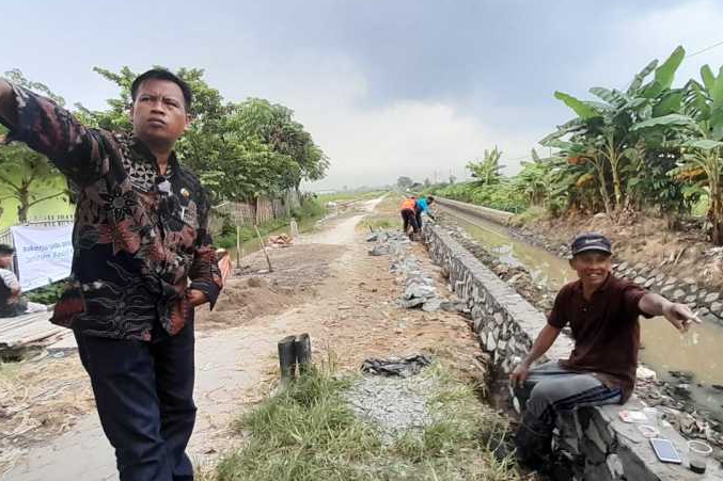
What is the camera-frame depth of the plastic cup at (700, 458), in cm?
182.0
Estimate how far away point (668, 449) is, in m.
1.90
